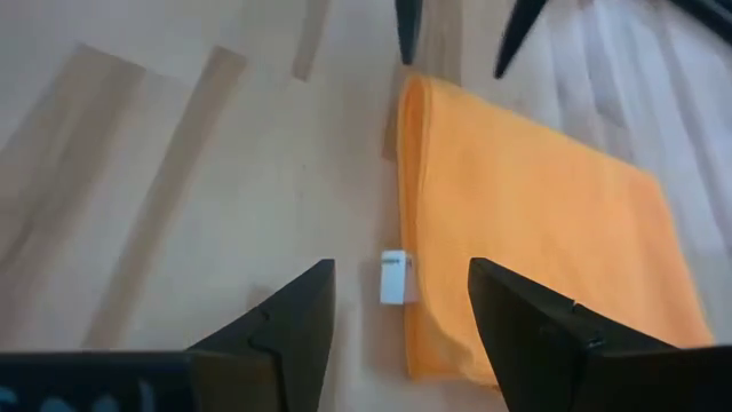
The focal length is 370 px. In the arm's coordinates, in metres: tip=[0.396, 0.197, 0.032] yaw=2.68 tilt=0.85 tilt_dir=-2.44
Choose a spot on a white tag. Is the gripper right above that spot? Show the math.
White tag: at (400, 293)
Where the gripper would land: (343, 296)
Gap right in the image: about 0.024 m
Gap up in the image: about 0.002 m
Image right, in the arm's axes = (cos(yaw), sin(yaw)) = (cos(2.68), sin(2.68)) = (-0.895, 0.445)
Image up, in the arm's axes = (-sin(yaw), cos(yaw)) = (-0.445, -0.895)
Move = gap right * image right + gap up * image up = 0.024 * (-0.895, 0.445) + 0.002 * (-0.445, -0.895) = (-0.022, 0.009) m
Goal = tip + move = (0.396, 0.197) + (-0.022, 0.009) = (0.374, 0.206) m
Length of the move = sqrt((-0.022)^2 + 0.009^2) = 0.024 m
Lined up (within 0.02 m)? 0.024 >= 0.02, so no
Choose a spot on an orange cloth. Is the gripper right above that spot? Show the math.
Orange cloth: at (519, 199)
Where the gripper would land: (343, 296)
Gap right in the image: about 0.097 m
Gap up in the image: about 0.056 m
Image right, in the arm's axes = (cos(yaw), sin(yaw)) = (cos(2.68), sin(2.68)) = (-0.895, 0.445)
Image up, in the arm's axes = (-sin(yaw), cos(yaw)) = (-0.445, -0.895)
Move = gap right * image right + gap up * image up = 0.097 * (-0.895, 0.445) + 0.056 * (-0.445, -0.895) = (-0.112, -0.007) m
Goal = tip + move = (0.396, 0.197) + (-0.112, -0.007) = (0.284, 0.190) m
Length of the move = sqrt((-0.112)^2 + (-0.007)^2) = 0.112 m
Lined up (within 0.02 m)? 0.112 >= 0.02, so no
